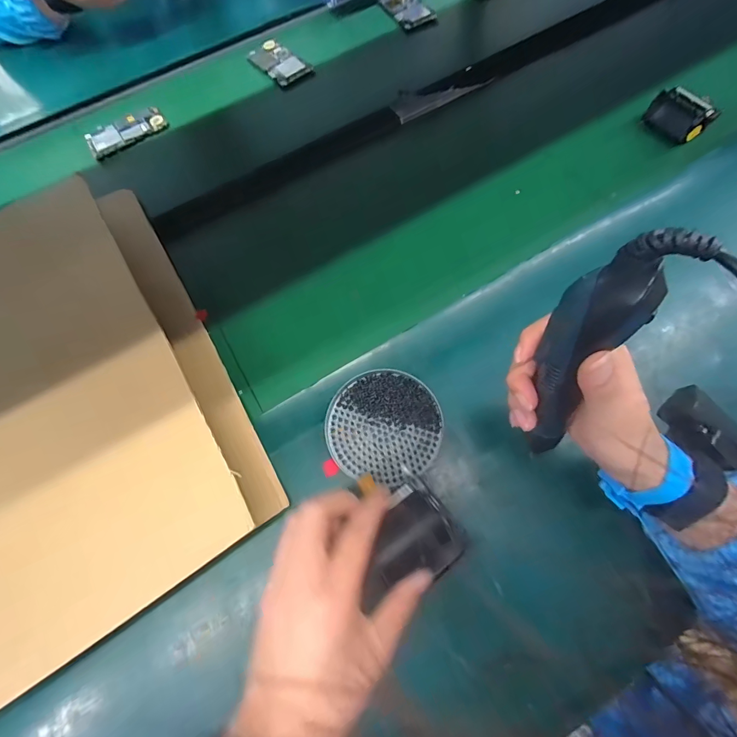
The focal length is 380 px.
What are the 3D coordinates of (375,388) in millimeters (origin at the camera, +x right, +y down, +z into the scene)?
(7, 20, 396)

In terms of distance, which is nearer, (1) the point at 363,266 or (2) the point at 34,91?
(1) the point at 363,266

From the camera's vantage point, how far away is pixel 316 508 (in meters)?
0.273

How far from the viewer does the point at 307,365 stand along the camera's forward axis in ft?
1.518

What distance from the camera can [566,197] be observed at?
1.596ft

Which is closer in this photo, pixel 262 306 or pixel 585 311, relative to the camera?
pixel 585 311

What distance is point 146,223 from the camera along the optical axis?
1.691ft

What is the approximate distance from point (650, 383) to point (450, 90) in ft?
1.660

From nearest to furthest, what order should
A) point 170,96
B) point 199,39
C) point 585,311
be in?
point 585,311 → point 170,96 → point 199,39

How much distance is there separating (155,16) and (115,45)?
111mm

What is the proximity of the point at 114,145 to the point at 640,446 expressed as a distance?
0.779m

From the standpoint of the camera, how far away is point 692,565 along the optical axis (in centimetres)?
30.8

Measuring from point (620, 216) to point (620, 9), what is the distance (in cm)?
49.8

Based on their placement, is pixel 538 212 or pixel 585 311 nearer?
pixel 585 311

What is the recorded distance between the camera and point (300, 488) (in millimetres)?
379

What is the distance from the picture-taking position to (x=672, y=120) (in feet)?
1.643

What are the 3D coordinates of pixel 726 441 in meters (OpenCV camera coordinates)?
(0.267, 0.055, 0.285)

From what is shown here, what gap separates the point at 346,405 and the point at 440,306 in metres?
0.161

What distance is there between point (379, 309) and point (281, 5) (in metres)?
0.820

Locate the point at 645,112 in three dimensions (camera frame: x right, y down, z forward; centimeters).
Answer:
(38.1, -35.1, 51.4)

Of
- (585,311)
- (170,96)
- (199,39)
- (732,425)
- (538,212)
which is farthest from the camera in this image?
(199,39)

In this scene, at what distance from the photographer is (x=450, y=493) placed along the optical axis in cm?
37.8

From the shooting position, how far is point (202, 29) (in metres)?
0.808
